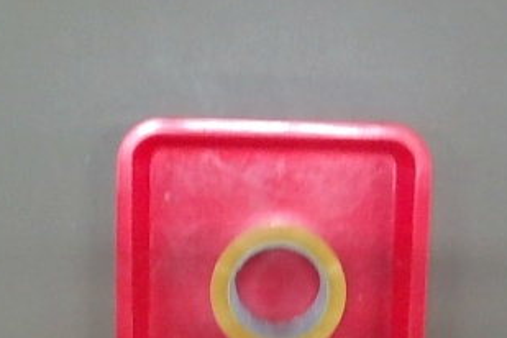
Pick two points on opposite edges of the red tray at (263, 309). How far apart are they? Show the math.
Actual size ≈ 26.2 cm
Endpoints: (118, 308), (423, 312)
Size in pixels = sqrt((423 - 118)^2 + (312 - 308)^2) = 305 px
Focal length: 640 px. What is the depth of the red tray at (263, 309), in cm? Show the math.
Distance from the camera = focal length * actual size / size in pixels = 640 * 26.2 / 305 = 55.0 cm
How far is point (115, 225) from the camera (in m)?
0.564
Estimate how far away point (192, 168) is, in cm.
56.0
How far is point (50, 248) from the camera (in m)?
0.566
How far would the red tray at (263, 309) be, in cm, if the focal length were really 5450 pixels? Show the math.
Distance from the camera = focal length * actual size / size in pixels = 5450 * 26.2 / 305 = 468.2 cm
